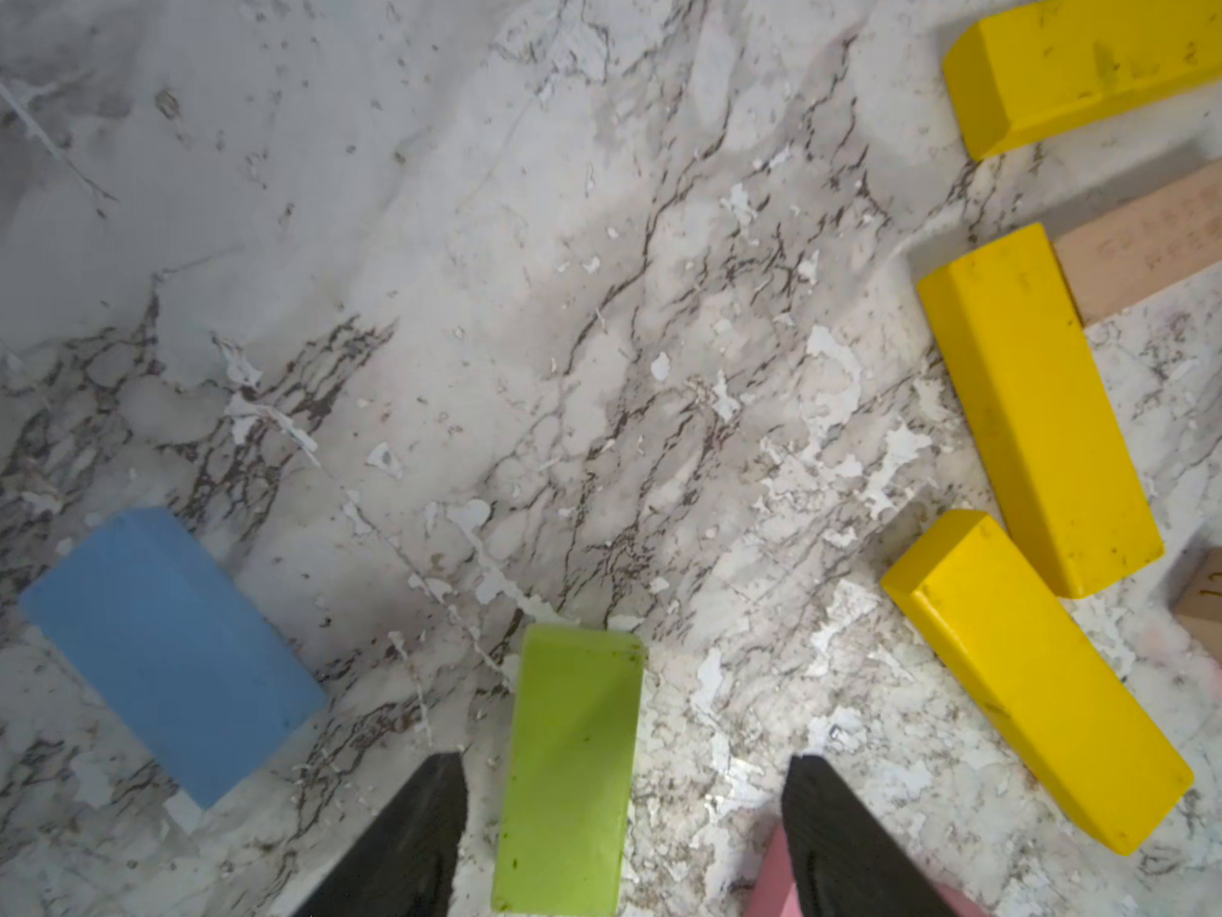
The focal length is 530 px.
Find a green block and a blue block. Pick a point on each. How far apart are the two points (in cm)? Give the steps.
Green block: pixel (566, 771), depth: about 12.6 cm
Blue block: pixel (174, 649), depth: about 11.9 cm
Offset in the image plane: about 9.2 cm
Depth offset = 12.6 - 11.9 = 0.7 cm
Straight-line distance = sqrt(offset in the image plane^2 + depth offset^2) = sqrt(9.2^2 + 0.7^2) = 9.2 cm
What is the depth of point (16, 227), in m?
0.131
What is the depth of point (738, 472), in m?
0.149
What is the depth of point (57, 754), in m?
0.131
